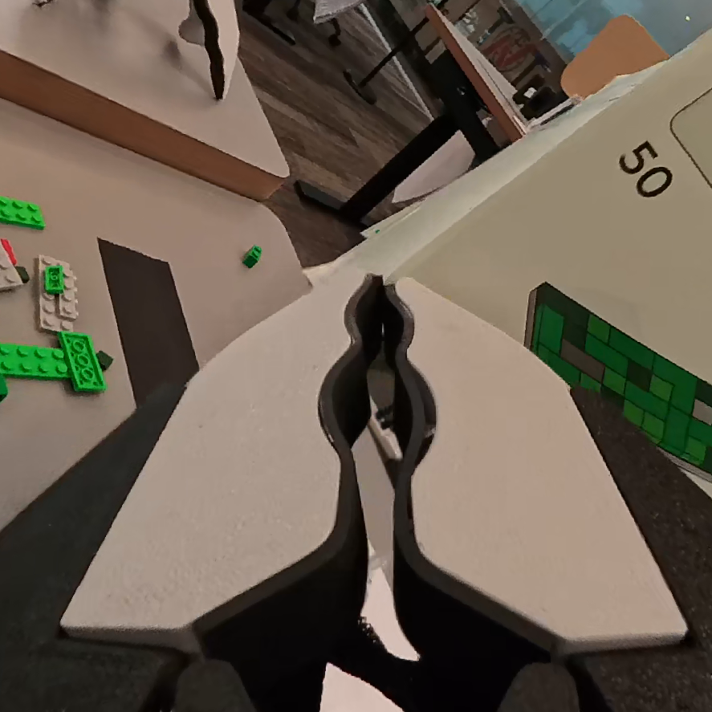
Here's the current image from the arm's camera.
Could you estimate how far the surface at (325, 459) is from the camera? 0.083 m
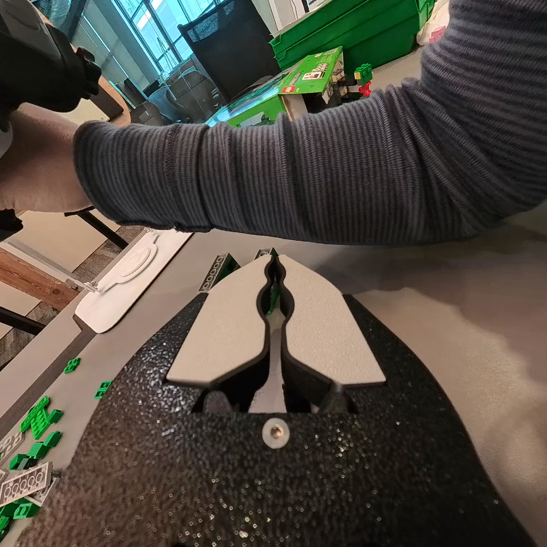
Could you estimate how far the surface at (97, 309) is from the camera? 0.352 m
